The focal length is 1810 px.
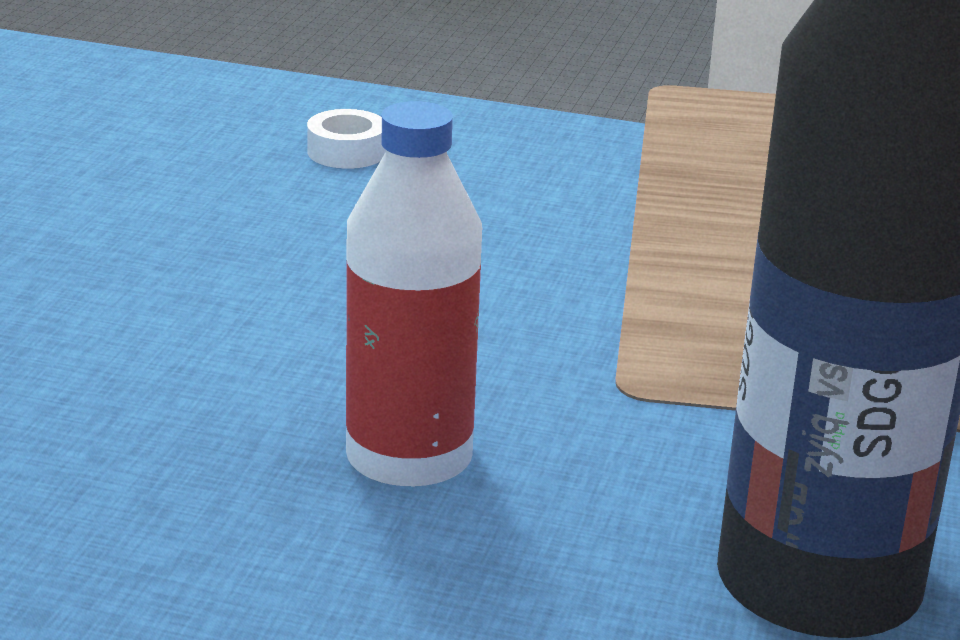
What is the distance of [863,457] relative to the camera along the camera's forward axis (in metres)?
0.69

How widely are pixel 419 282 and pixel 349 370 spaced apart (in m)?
0.07

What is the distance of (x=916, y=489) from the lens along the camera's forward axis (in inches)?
27.82

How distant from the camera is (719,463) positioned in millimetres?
844

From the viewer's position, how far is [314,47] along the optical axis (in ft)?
12.83

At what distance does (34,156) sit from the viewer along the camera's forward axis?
111.7 centimetres

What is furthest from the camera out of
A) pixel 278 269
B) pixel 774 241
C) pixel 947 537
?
pixel 278 269

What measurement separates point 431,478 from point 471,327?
74 millimetres

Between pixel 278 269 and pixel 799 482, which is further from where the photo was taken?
pixel 278 269

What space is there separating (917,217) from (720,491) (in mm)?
219

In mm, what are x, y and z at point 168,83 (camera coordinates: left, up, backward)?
(212, 161, -1229)

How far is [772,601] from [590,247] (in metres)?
0.34

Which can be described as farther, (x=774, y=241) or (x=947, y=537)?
(x=947, y=537)

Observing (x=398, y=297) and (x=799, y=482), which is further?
(x=398, y=297)

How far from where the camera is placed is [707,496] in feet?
2.69

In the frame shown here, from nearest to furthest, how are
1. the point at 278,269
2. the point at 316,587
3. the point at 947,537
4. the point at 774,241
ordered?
1. the point at 774,241
2. the point at 316,587
3. the point at 947,537
4. the point at 278,269

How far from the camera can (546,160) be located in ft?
3.74

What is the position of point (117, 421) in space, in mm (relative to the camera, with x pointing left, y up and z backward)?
(172, -48, -856)

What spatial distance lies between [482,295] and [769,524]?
0.974 feet

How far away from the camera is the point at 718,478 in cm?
83.3

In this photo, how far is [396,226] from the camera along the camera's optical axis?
0.76m

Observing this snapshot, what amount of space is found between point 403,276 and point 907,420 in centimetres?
21.8

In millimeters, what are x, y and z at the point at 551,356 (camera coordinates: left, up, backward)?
(-37, -19, -925)
